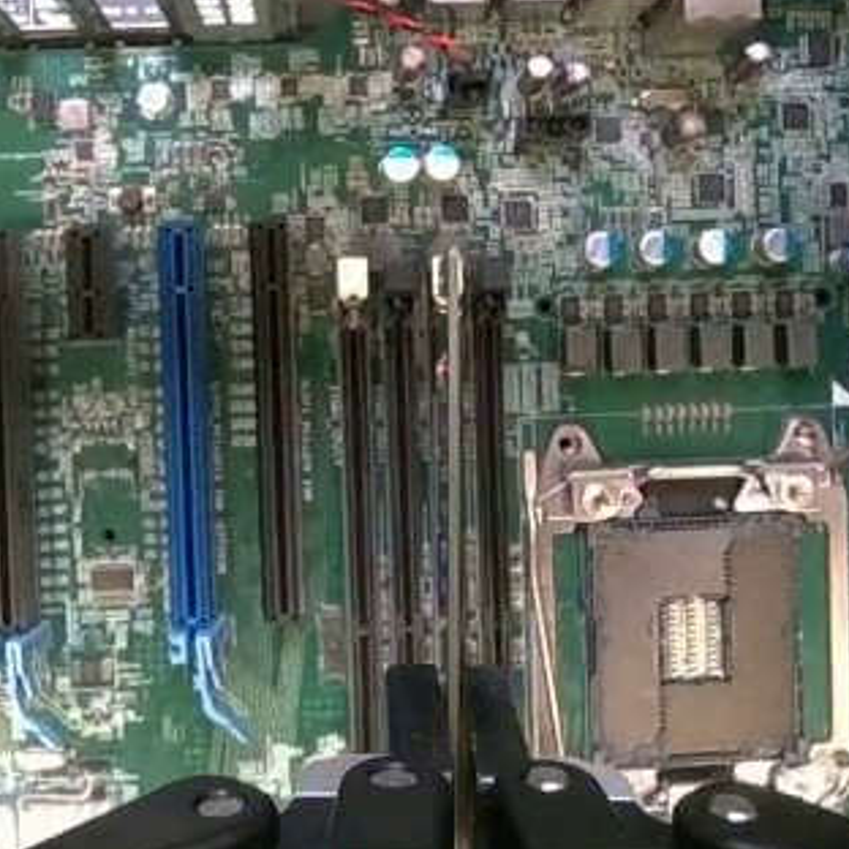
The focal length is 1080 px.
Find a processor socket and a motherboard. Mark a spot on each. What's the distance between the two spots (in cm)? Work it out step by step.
Processor socket: at (695, 632), depth ≈ 25.0 cm
Motherboard: at (96, 499), depth ≈ 24.6 cm
Gap in the image plane ≈ 14.3 cm
Depth gap = 25.0 - 24.6 = 0.4 cm
Distance = √(gap in the image plane² + depth gap²) = √(14.3² + 0.4²) = 14.3 cm
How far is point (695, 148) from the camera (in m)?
0.25
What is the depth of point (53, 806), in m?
0.24
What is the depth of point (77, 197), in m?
0.24
